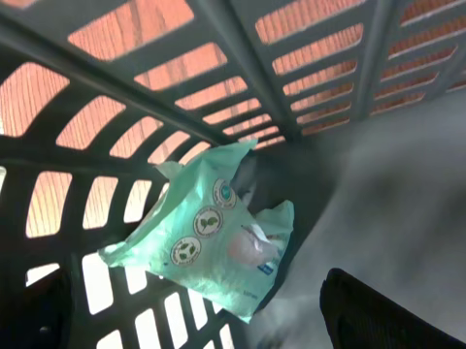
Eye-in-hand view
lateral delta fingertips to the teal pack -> Right by 0.2 cm.
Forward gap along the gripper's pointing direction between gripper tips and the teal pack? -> 3.4 cm.
